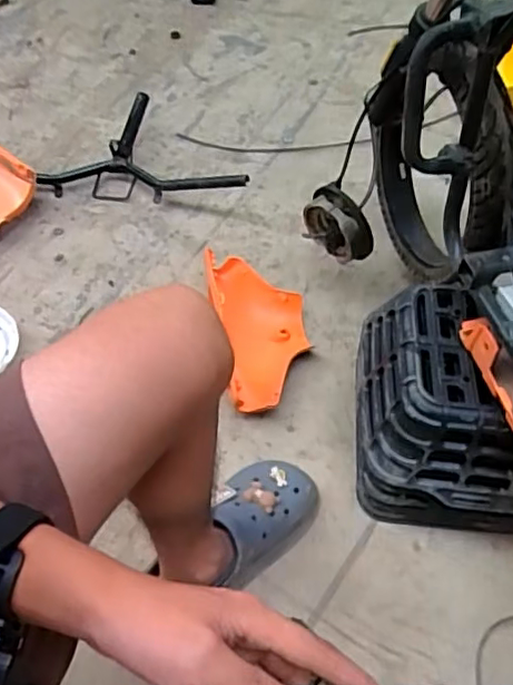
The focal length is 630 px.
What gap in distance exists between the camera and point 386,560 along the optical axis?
78.7 centimetres

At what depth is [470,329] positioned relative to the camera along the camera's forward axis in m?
0.703

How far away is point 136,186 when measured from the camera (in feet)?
3.825

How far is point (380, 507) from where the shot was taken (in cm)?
78.6

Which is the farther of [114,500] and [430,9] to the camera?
[430,9]

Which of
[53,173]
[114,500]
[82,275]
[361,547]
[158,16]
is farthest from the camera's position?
[158,16]

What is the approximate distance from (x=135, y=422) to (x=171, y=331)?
0.216 feet

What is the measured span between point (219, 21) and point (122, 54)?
9.65 inches

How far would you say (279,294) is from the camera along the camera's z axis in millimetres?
1001

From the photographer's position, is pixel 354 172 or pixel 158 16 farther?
pixel 158 16

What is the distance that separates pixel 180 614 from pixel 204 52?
1.322 metres

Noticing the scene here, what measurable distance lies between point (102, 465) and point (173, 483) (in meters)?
0.123

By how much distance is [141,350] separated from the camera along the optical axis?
421 mm

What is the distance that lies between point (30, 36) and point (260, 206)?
772 mm

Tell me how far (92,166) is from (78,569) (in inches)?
38.80

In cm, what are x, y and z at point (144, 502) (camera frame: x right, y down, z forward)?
(-9.8, 14.0, 55.3)

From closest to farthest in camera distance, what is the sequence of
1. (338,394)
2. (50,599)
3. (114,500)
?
(50,599) → (114,500) → (338,394)

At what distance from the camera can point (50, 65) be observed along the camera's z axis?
140.0 centimetres

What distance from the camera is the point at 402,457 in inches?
27.94

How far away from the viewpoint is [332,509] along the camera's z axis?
0.831 metres

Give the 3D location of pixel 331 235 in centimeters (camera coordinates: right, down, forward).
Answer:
(11.1, -15.9, 93.3)

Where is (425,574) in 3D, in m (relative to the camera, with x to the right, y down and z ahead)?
(0.207, 0.283, 0.778)

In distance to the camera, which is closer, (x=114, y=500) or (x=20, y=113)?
(x=114, y=500)
